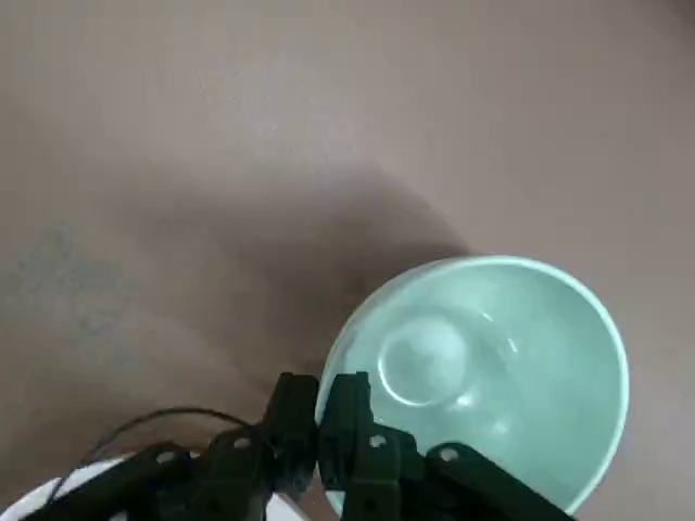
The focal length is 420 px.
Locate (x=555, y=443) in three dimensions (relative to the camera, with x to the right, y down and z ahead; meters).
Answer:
(0.079, 0.069, 0.161)

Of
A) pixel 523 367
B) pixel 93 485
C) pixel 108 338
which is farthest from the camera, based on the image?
pixel 108 338

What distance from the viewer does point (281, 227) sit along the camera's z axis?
0.632 feet

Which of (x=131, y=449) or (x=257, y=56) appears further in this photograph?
(x=131, y=449)

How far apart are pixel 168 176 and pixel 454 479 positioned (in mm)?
165

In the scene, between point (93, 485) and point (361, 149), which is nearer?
point (93, 485)

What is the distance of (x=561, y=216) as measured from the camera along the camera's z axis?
0.647 feet

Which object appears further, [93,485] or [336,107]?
[336,107]

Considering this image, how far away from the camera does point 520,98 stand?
0.188 metres

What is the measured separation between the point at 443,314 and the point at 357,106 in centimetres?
9.8

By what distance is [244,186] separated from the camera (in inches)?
7.43

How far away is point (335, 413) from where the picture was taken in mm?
119

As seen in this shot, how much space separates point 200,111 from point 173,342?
0.107 metres

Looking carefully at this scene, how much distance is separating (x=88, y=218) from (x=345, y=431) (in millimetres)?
155

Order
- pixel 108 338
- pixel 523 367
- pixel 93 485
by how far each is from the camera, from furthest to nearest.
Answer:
pixel 108 338 > pixel 523 367 > pixel 93 485

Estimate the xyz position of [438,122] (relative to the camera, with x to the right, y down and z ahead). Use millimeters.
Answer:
(39, -64, 188)

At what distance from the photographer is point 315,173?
0.621 feet

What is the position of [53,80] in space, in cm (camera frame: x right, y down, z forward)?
(-12.7, -7.9, 17.8)

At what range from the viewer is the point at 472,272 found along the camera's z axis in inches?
6.46

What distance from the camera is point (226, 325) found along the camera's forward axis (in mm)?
199

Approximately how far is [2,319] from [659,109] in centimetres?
31.9

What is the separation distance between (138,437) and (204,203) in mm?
121

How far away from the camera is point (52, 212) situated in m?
0.187
